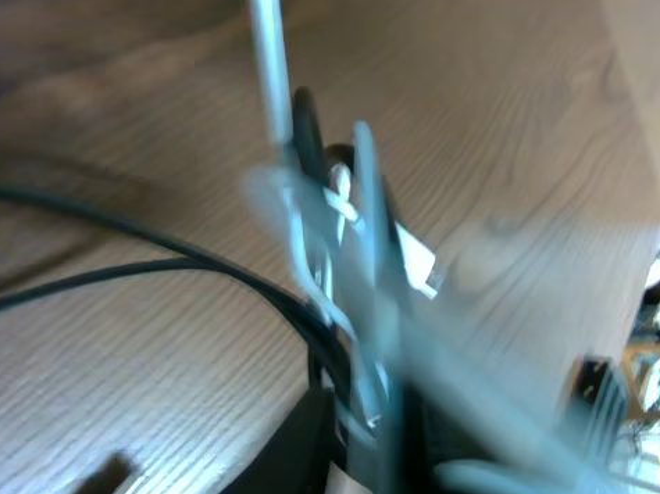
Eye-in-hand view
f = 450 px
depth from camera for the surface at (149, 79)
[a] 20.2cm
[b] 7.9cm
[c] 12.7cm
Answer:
[a] 20.2cm
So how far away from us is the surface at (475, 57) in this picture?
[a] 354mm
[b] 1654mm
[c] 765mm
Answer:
[a] 354mm
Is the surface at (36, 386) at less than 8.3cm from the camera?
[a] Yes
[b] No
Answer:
[b] No
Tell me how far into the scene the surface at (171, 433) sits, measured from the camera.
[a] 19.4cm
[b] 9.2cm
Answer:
[a] 19.4cm
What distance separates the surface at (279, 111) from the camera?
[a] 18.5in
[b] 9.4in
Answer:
[b] 9.4in
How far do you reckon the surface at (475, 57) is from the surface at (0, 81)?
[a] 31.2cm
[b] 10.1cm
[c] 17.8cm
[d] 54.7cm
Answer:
[a] 31.2cm
